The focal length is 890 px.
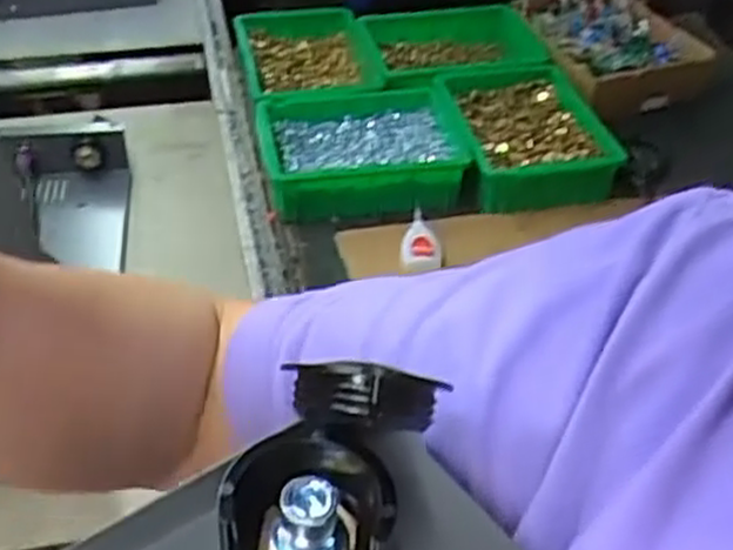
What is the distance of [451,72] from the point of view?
1.170 meters

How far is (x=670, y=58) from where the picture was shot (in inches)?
47.34

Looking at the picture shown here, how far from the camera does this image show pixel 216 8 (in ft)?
4.574

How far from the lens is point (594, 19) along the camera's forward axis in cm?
128.8

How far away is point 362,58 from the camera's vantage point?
1224mm

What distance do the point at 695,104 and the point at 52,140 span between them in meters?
0.836

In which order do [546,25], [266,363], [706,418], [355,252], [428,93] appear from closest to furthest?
[706,418]
[266,363]
[355,252]
[428,93]
[546,25]

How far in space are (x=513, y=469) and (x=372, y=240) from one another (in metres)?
0.770

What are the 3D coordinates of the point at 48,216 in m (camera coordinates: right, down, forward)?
(-0.392, -0.072, 1.084)

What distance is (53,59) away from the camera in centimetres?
133.0

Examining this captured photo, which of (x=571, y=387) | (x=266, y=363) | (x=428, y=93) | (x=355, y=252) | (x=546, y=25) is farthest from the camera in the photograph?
(x=546, y=25)

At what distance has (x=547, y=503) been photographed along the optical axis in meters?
0.268

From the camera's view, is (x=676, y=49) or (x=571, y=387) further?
(x=676, y=49)

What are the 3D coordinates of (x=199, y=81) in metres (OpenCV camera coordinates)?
(-0.245, -0.283, 1.299)

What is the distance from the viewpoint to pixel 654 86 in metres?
1.202

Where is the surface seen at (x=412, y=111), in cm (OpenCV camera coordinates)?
(5.9, -20.8, 114.0)

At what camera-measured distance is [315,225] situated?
1072 millimetres

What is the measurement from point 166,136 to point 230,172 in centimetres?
11.1

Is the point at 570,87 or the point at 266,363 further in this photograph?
the point at 570,87

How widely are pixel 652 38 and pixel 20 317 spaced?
3.838 ft

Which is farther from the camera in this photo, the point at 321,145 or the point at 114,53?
the point at 114,53

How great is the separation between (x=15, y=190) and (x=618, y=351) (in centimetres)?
98.0

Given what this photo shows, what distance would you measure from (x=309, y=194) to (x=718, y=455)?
2.697 feet
